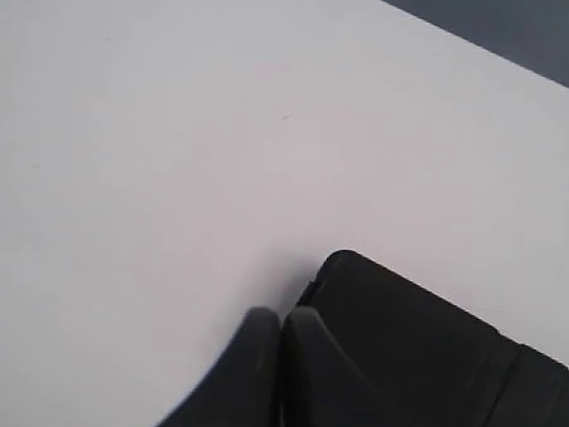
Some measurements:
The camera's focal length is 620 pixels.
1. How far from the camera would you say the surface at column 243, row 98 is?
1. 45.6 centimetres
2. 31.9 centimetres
1
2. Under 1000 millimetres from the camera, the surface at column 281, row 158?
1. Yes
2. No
1
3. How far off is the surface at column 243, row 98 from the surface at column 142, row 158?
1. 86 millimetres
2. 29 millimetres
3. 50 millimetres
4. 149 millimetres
1
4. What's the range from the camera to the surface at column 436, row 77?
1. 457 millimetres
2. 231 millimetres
1
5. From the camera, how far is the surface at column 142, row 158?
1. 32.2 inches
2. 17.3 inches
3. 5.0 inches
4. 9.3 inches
2
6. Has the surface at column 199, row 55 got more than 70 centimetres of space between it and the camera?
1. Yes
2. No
2
